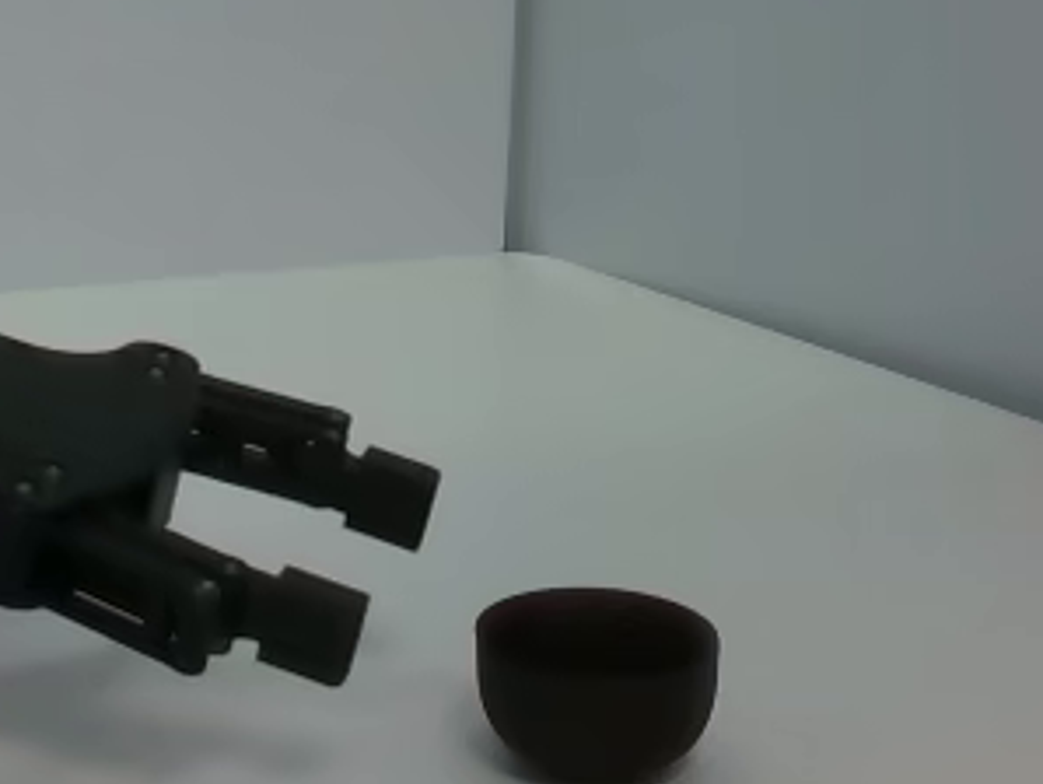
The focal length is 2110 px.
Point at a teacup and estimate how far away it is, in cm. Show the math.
Pixel: (596, 680)
Edge pixels: (481, 691), (715, 691)
Span in pixels = 715 - 481 = 234 px
Real span: about 4.7 cm
Distance from the camera = focal length * real span / span in pixels = 2110 * 4.7 / 234 = 42.4 cm
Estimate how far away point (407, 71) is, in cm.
95.1
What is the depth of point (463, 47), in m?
0.96
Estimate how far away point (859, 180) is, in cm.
80.9
